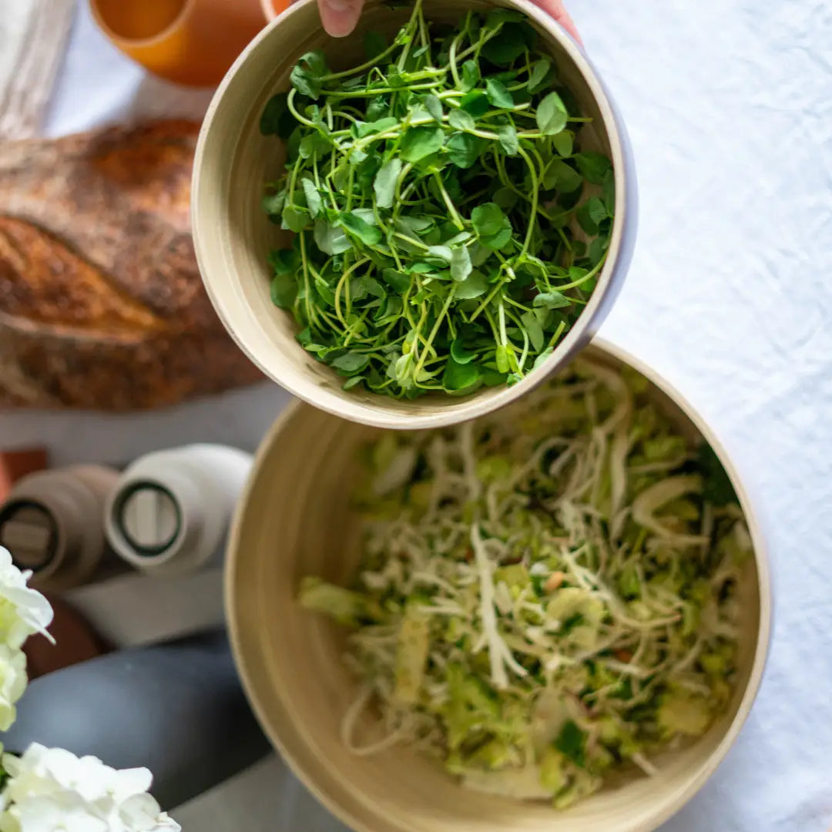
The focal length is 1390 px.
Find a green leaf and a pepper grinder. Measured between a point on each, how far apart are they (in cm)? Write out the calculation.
Green leaf: at (387, 182), depth ~ 56.8 cm
Pepper grinder: at (176, 508), depth ~ 73.7 cm
Difference in the image plane ~ 18.5 cm
Depth difference = 73.7 - 56.8 = 16.9 cm
Distance = sqrt(difference in the image plane**2 + depth difference**2) = sqrt(18.5**2 + 16.9**2) = 25.1 cm
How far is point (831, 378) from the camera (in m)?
0.70
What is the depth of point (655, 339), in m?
0.72
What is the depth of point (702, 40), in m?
0.71
